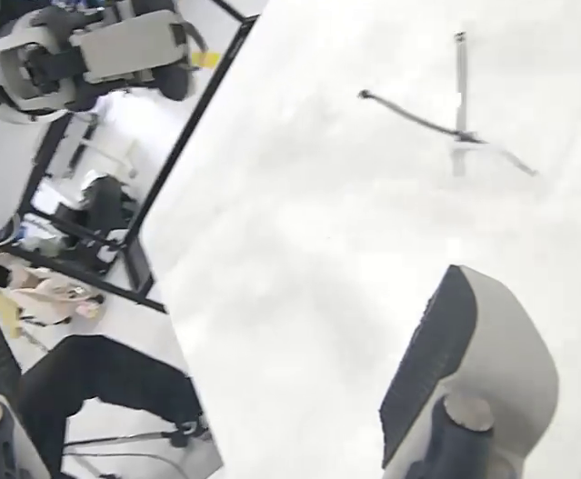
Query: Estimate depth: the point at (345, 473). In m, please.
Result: That's 0.222 metres.
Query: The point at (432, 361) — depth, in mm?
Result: It's roughly 89 millimetres from the lens.
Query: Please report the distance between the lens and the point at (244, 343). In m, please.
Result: 0.319 metres from the camera.
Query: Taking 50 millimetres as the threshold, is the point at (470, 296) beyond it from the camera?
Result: yes
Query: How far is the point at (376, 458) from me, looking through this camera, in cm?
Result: Depth: 21.4 centimetres.
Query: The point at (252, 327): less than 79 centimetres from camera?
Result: yes
